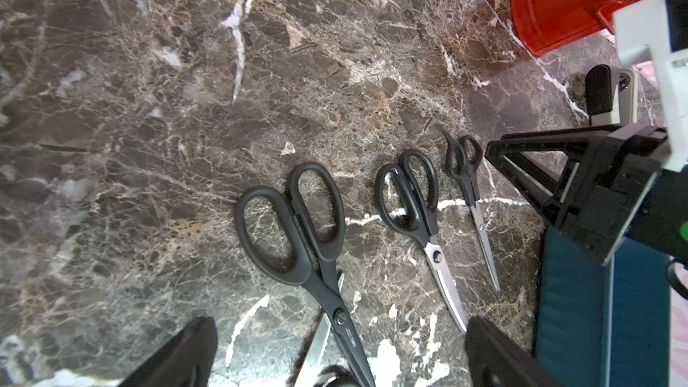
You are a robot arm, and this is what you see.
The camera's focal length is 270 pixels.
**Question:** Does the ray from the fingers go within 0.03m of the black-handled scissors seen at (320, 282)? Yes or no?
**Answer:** no

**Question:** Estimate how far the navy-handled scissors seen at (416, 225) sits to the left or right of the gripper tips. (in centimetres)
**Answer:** 6.3cm right to line up with the navy-handled scissors seen at (416, 225).

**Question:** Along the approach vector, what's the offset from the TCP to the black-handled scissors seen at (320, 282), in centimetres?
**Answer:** The black-handled scissors seen at (320, 282) is 7.1cm ahead.

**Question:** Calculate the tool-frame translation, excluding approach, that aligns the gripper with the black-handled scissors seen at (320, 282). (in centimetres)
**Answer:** The sideways and vertical offset from the gripper's axis to the black-handled scissors seen at (320, 282) is 1.3cm left and 5.2cm down.

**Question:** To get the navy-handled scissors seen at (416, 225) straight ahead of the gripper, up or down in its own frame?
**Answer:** To aim directly at the navy-handled scissors seen at (416, 225), the end effector must shift, in its own frame, down.

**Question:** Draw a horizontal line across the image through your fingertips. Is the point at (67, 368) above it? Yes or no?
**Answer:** No.

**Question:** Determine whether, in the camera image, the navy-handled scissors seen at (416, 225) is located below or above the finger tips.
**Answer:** The navy-handled scissors seen at (416, 225) appears above the finger tips in the camera image.

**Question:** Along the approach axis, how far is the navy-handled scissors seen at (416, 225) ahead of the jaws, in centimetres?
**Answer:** It's 11.7cm.

